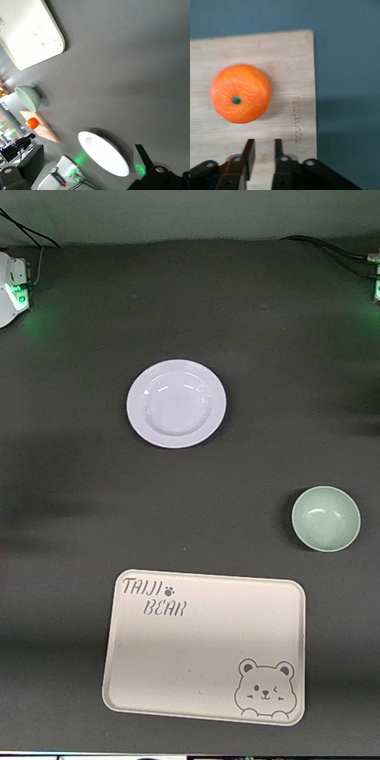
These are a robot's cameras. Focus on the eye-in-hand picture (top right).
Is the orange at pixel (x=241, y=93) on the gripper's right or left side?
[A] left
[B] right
A
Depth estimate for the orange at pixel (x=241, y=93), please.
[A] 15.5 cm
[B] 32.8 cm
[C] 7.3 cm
A
